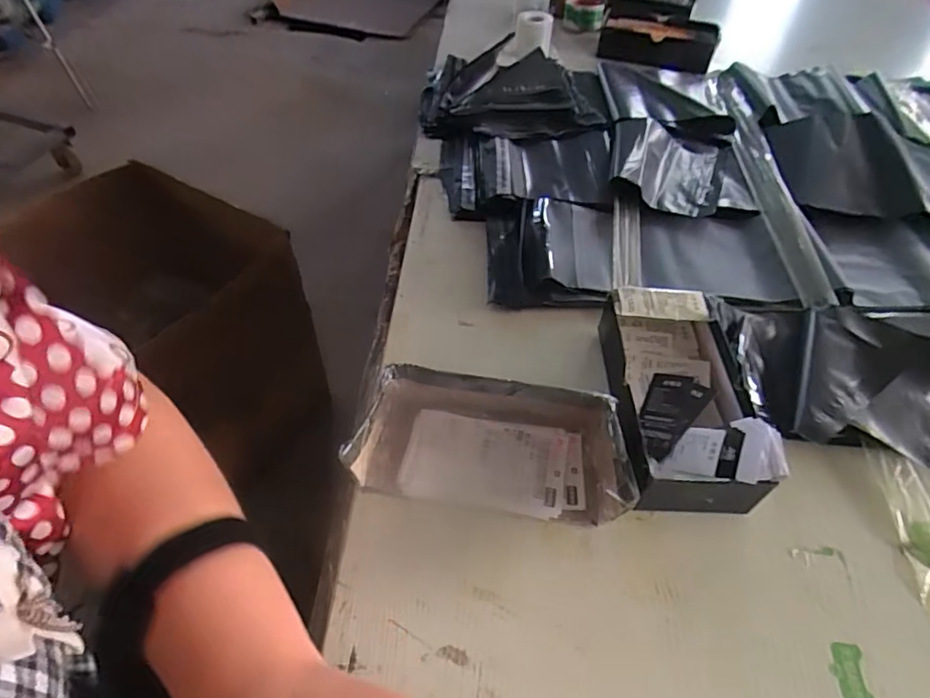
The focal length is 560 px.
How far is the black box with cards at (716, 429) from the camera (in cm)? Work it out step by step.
Endpoints: (665, 288), (717, 512)
Physical span ≈ 21.7 cm
Span in the image = √((717 - 665)² + (512 - 288)²) = 230 px
Distance from the camera = focal length · physical span / span in the image = 560 · 21.7 / 230 = 52.8 cm
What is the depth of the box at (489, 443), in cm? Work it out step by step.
Endpoints: (341, 448), (639, 493)
Physical span ≈ 26.8 cm
Span in the image = √((639 - 341)² + (493 - 448)²) = 301 px
Distance from the camera = focal length · physical span / span in the image = 560 · 26.8 / 301 = 49.9 cm
